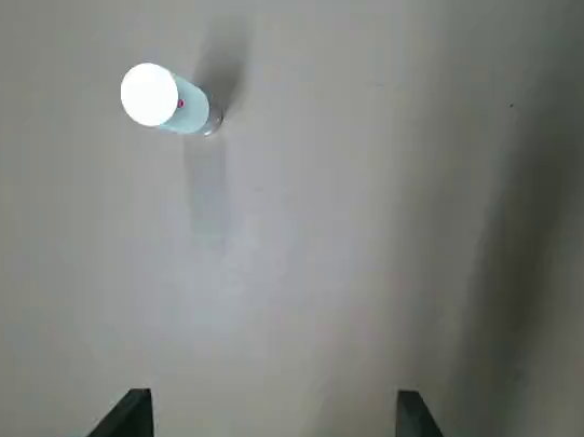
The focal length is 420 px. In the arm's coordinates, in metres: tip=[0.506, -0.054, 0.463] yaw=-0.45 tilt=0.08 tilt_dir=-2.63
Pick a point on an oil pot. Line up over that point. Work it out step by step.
Oil pot: pixel (164, 100)
Going straight down, the gripper lands at: (314, 233)
Error right in the picture ~ -0.145 m
Error up in the picture ~ 0.156 m
Picture right, in the arm's axes = (cos(yaw), sin(yaw)) = (cos(-0.45), sin(-0.45)) = (0.900, -0.435)
Picture up, in the arm's axes = (-sin(yaw), cos(yaw)) = (0.435, 0.900)
Move = error right * picture right + error up * picture up = -0.145 * (0.900, -0.435) + 0.156 * (0.435, 0.900) = (-0.063, 0.203) m
Target = tip + move = (0.506, -0.054) + (-0.063, 0.203) = (0.443, 0.149) m
Length of the move = sqrt((-0.063)**2 + 0.203**2) = 0.213 m
Lined up before the move (within 0.02 m)? 0.213 >= 0.02, so no
